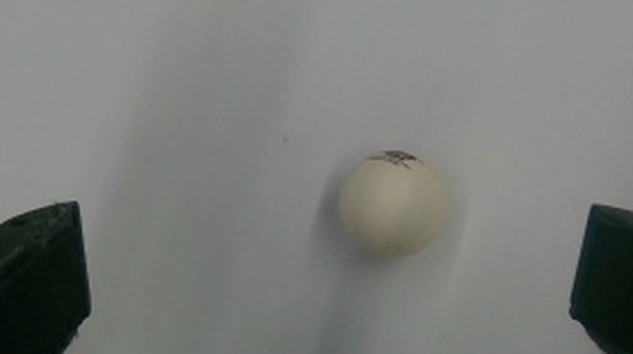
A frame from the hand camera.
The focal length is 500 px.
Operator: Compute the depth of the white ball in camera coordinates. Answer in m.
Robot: about 0.173m
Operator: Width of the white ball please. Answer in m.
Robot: about 0.038m
